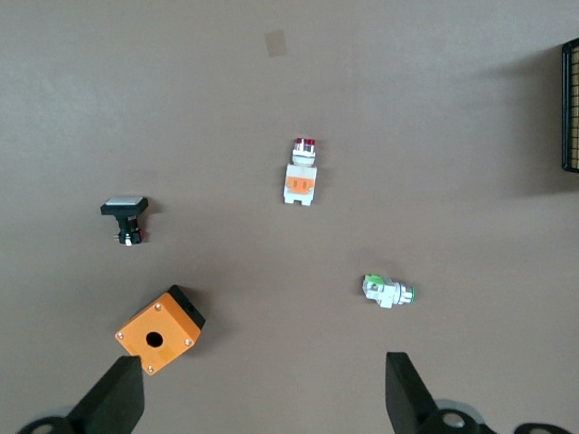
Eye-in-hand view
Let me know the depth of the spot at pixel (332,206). 54.3 centimeters
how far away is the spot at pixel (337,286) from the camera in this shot 56.6 centimeters
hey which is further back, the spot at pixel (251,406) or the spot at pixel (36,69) The spot at pixel (251,406)
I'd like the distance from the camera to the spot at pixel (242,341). 58.9 centimeters
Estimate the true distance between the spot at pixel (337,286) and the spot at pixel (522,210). 26.2 centimeters
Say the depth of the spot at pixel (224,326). 58.5 centimeters
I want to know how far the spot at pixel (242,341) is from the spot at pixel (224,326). 3.5 centimeters
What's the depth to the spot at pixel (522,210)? 53.3 centimeters
